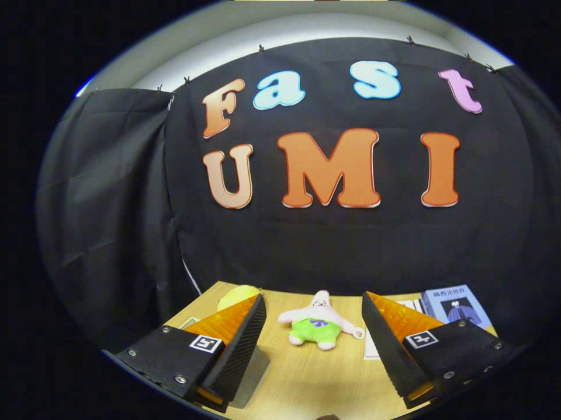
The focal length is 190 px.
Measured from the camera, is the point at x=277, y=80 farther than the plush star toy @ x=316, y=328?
yep
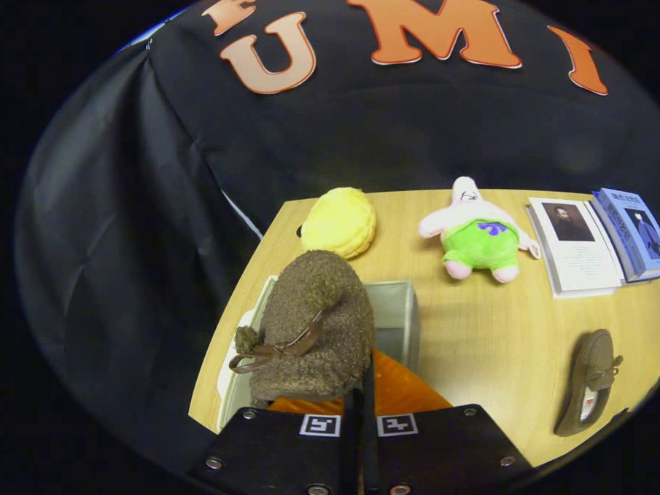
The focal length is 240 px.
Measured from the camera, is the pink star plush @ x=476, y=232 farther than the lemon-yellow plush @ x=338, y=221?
nope
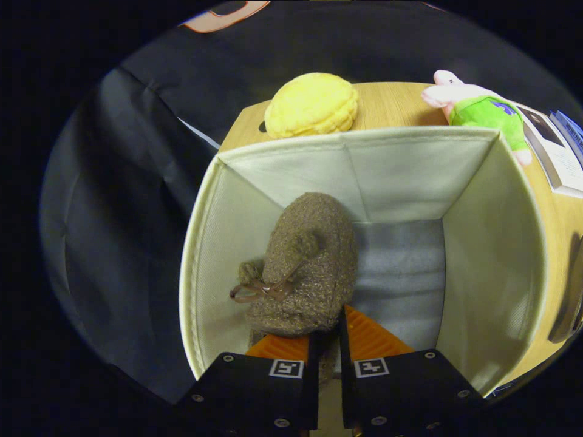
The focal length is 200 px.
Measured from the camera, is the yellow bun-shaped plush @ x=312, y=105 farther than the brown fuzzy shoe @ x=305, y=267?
yep
